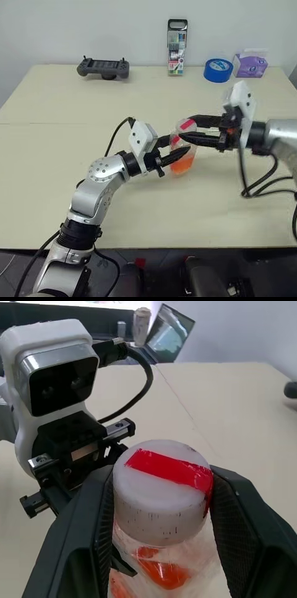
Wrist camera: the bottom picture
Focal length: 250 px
The pale cap near (163, 490) sits 84 mm from the camera.
Straight-line distance, the pale cap near (163, 490) to point (191, 408): 487 mm.
The range from the camera to point (244, 493) is 76 mm.
The image puts point (163, 474) at a depth of 88 mm.
As the crow flies, point (67, 475) to point (163, 474) is 94 mm.
In this image, the depth of point (67, 475) is roughly 161 mm.
